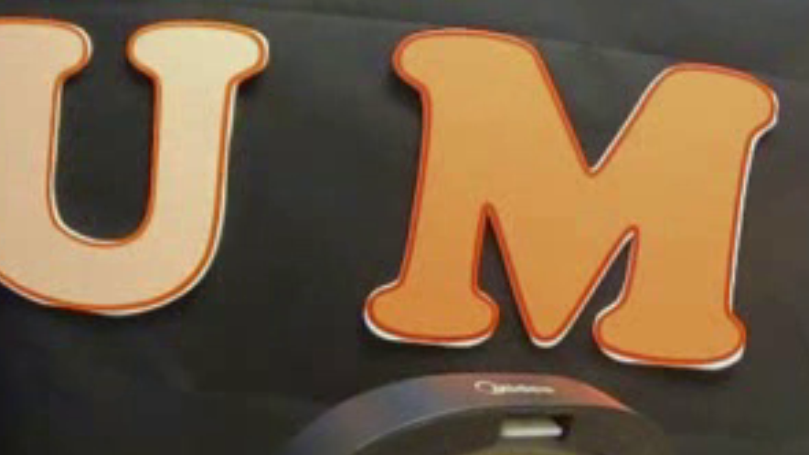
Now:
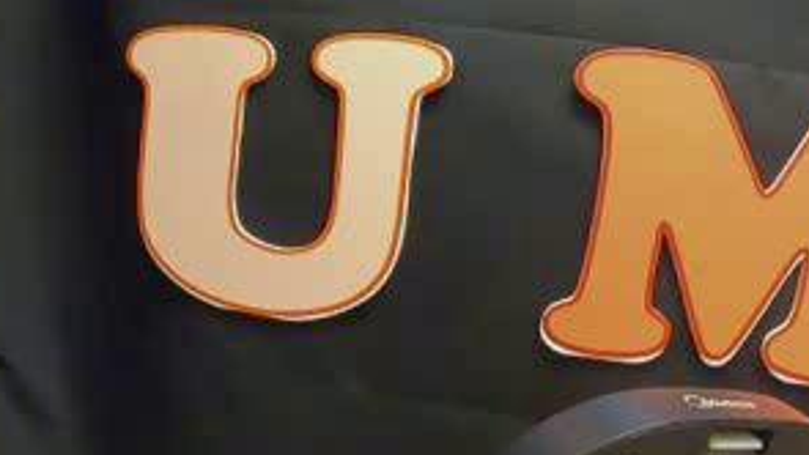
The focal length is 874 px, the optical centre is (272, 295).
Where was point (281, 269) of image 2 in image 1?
[102, 263]
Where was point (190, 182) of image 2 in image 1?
[9, 177]
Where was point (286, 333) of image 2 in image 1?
[110, 327]
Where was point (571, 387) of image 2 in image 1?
[379, 375]
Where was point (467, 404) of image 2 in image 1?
[293, 394]
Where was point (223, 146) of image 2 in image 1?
[41, 140]
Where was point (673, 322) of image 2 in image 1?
[501, 304]
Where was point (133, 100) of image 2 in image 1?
out of view
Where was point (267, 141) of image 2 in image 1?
[85, 133]
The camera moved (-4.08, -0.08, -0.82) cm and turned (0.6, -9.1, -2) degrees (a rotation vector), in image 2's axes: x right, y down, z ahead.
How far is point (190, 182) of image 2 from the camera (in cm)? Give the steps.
Match in image 1: (9, 177)
Lens distortion: too large to triangulate
Depth ≈ 89.5 cm
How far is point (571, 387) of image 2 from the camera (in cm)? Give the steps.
Match in image 1: (379, 375)
Lens distortion: too large to triangulate
Depth ≈ 78.8 cm
